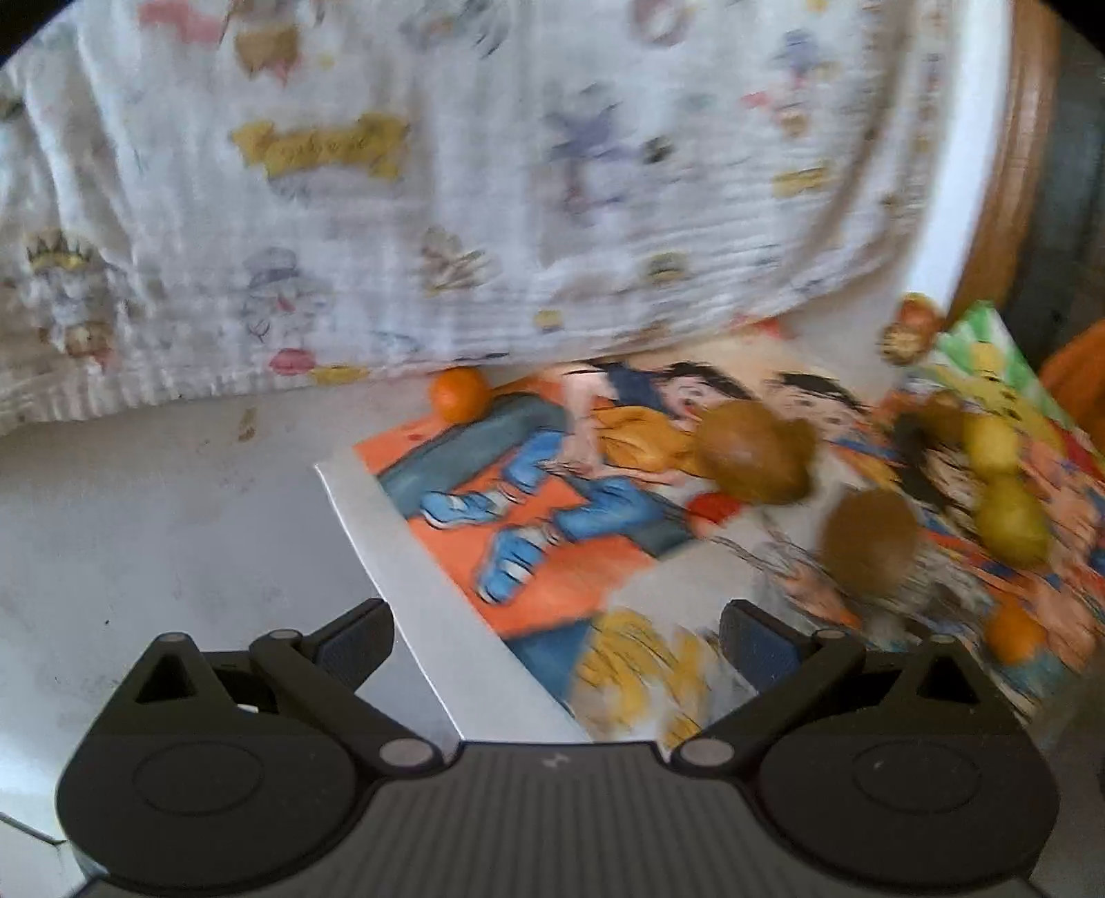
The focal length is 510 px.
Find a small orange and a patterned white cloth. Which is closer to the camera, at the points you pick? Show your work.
Small orange: at (458, 391), depth ~ 27.4 cm
Patterned white cloth: at (255, 195), depth ~ 15.1 cm
Depths: 15.1 < 27.4
Answer: patterned white cloth
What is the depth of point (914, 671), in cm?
7.2
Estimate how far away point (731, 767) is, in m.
0.055
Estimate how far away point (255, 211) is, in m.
0.155
